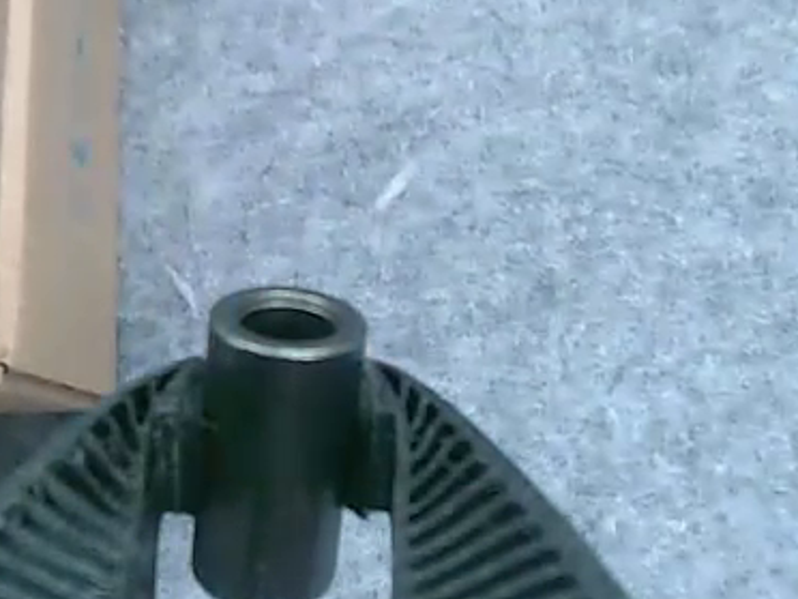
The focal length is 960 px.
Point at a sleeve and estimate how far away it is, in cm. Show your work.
Location: (275, 471)
Edges: (209, 438), (371, 467)
Span in pixels = √((371 − 209)² + (467 − 438)²) = 165 px
True span ≈ 2.0 cm
Depth = focal length × true span ÷ span in pixels = 960 × 2.0 ÷ 165 = 11.6 cm
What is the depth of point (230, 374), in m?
0.112
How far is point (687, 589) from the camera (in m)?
0.188
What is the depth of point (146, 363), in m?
0.209
